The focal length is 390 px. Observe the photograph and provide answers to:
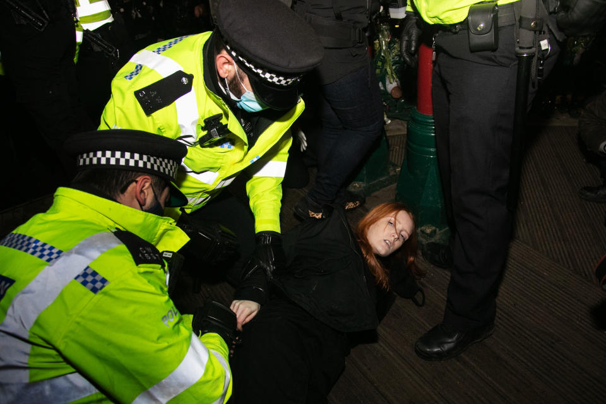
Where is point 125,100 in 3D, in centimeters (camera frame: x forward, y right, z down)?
(145, -65, -37)

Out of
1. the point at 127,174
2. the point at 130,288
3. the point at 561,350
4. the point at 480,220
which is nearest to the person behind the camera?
the point at 130,288

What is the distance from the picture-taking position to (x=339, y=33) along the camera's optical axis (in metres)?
2.13

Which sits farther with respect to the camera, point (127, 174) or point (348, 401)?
point (348, 401)

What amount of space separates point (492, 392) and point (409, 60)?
1751 mm

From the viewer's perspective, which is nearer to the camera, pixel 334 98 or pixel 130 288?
pixel 130 288

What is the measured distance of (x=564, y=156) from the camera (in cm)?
348

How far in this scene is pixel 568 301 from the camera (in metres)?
2.27

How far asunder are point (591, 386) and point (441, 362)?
27.2 inches

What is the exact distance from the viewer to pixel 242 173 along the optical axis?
2.15m

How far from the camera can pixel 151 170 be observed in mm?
1255

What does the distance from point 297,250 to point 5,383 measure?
128cm

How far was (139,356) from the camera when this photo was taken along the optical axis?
1012 millimetres

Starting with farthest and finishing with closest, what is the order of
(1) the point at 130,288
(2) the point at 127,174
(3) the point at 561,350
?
(3) the point at 561,350 > (2) the point at 127,174 > (1) the point at 130,288

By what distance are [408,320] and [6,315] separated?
1890 mm

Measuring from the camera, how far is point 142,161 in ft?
4.04

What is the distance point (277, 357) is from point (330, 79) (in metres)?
1.49

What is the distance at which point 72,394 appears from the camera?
3.45 feet

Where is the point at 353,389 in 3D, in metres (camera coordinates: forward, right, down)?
(1.95, 0.25, 0.92)

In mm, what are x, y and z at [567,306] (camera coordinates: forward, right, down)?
(2248, 1504, 595)

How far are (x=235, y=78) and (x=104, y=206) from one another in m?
0.70

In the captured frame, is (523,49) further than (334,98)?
No

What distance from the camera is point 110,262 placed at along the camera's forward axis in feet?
3.36
